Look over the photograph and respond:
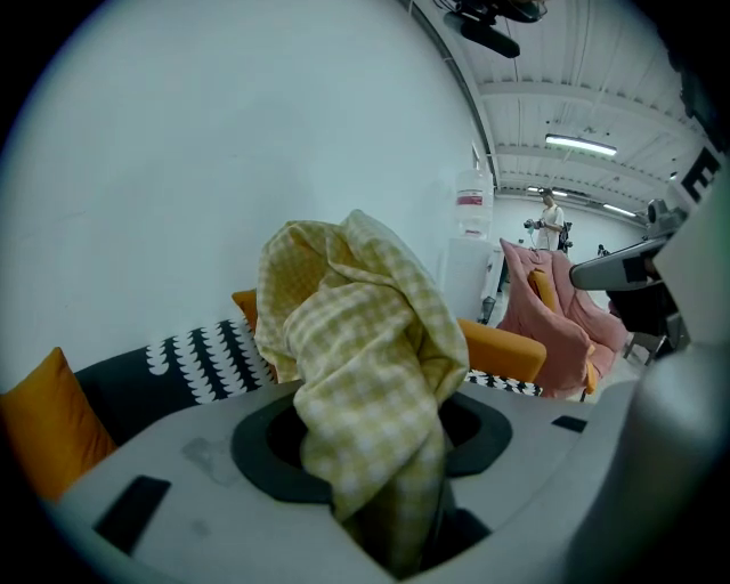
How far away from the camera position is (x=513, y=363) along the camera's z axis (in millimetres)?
436

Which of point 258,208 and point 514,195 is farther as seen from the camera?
point 514,195

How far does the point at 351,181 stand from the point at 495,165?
4.461m

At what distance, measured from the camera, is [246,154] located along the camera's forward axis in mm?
268

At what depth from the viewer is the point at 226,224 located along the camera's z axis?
28.6 centimetres

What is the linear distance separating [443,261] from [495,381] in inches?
40.99

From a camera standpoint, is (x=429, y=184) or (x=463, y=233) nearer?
(x=429, y=184)

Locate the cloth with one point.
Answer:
(358, 366)

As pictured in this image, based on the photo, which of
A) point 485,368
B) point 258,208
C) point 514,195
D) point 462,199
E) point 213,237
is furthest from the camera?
point 514,195

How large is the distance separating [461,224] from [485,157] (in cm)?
314.0

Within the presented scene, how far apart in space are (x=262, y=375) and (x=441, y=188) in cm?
136.6

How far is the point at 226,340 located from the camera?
0.291m

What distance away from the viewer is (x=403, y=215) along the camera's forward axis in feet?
2.486

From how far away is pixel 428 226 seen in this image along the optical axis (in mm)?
983

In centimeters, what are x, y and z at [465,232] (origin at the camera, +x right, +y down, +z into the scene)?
(63.6, -38.7, 100.6)

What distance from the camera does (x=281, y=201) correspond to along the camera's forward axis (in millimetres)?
361

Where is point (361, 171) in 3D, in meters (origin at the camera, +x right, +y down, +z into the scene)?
(-0.025, -0.406, 0.515)

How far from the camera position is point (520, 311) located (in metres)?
0.643
